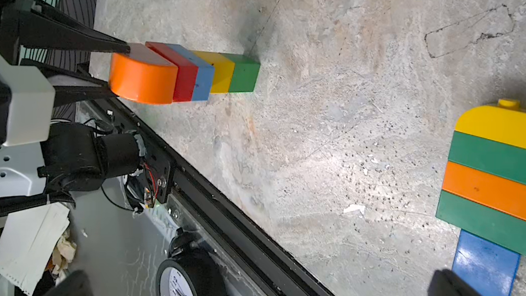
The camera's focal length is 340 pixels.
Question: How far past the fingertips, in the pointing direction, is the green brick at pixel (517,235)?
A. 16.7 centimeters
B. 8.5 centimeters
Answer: B

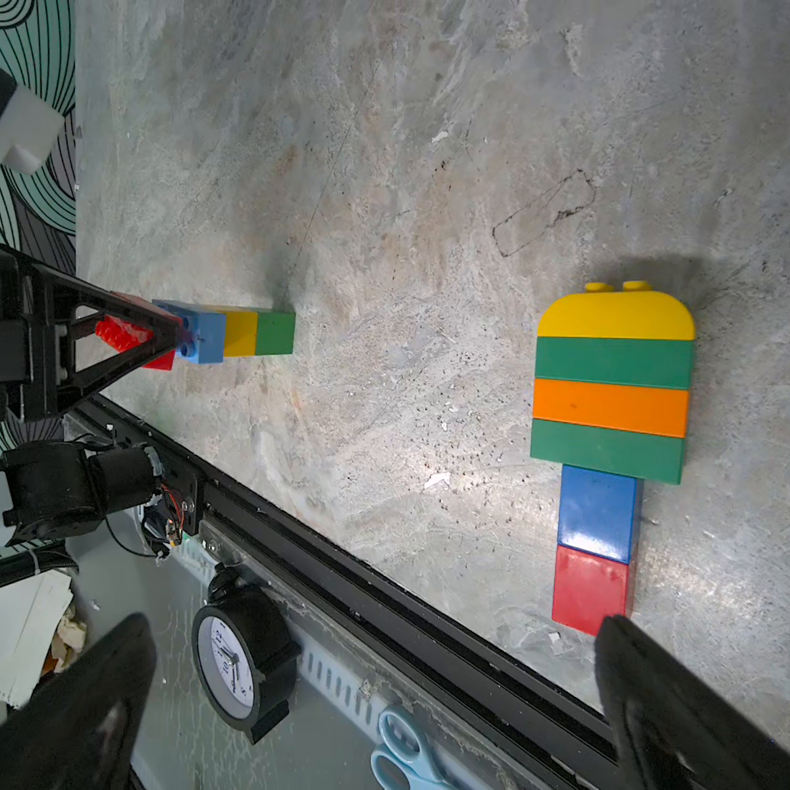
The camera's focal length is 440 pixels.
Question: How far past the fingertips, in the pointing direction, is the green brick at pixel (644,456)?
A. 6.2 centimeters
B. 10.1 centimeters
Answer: B

